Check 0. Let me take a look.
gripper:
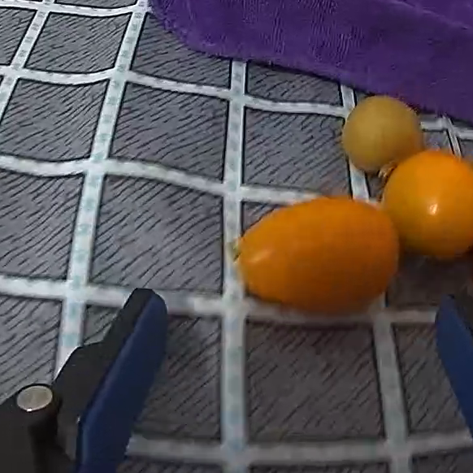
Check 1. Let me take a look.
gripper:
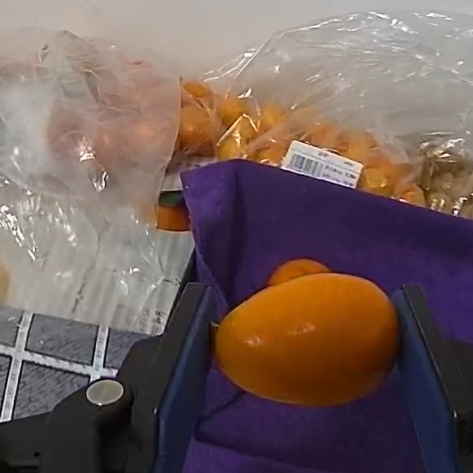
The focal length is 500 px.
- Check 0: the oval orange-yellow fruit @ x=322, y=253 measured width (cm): 3.0
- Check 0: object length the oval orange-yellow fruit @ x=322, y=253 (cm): 4.2
